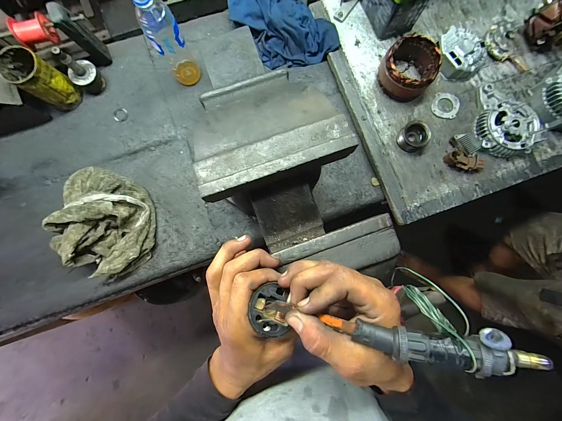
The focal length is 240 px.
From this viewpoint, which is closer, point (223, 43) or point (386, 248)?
point (386, 248)

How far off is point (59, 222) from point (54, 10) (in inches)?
15.47

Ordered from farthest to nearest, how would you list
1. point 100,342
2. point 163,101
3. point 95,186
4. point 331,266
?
1. point 100,342
2. point 163,101
3. point 95,186
4. point 331,266

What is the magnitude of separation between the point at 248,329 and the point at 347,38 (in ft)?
2.175

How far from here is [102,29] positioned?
0.740 meters

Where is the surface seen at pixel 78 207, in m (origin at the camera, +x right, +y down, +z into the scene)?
(-0.396, -0.005, 0.469)

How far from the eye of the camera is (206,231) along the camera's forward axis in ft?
1.794

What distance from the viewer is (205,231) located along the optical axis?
546 millimetres

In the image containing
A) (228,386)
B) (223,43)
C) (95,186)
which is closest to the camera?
(228,386)

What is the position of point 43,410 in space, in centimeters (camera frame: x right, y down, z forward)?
(-127.3, 107.5, 128.6)

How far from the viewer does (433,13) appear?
0.590 meters

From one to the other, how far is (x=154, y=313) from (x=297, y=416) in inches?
53.59

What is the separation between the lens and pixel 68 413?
1286mm

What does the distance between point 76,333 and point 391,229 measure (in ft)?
5.703

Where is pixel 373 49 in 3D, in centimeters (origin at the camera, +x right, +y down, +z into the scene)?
(22.3, -38.8, 57.6)

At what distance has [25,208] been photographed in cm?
54.0

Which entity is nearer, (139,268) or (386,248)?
(386,248)

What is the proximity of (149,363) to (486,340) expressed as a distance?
1.625 m

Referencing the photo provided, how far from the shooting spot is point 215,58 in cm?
43.2

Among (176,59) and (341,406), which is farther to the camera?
(176,59)

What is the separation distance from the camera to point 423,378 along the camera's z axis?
0.235m

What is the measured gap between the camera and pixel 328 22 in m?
0.578

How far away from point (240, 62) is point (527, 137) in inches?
24.27
